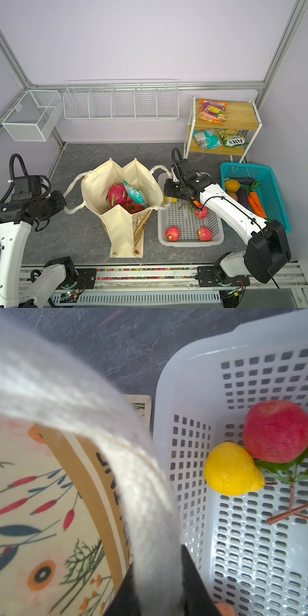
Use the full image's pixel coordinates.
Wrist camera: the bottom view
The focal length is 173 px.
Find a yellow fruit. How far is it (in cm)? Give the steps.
Pixel: (230, 469)
Endpoints: (210, 486), (252, 458)
Span in pixels = sqrt((252 - 210)^2 + (486 - 458)^2) = 50 px
Real span: about 5.0 cm
Distance = focal length * real span / span in pixels = 173 * 5.0 / 50 = 17.3 cm
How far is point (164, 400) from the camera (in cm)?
15.1
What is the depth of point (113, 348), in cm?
31.2
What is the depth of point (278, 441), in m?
0.147
